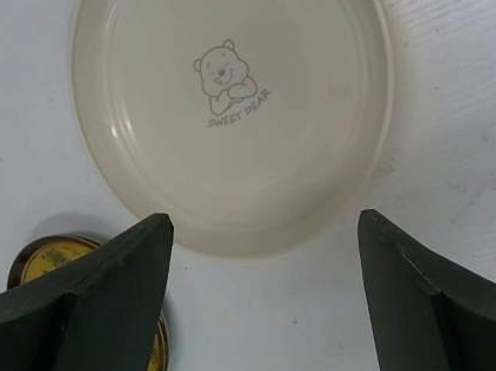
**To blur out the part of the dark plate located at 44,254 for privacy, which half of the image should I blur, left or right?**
left

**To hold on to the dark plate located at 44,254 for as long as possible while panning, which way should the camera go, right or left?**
left

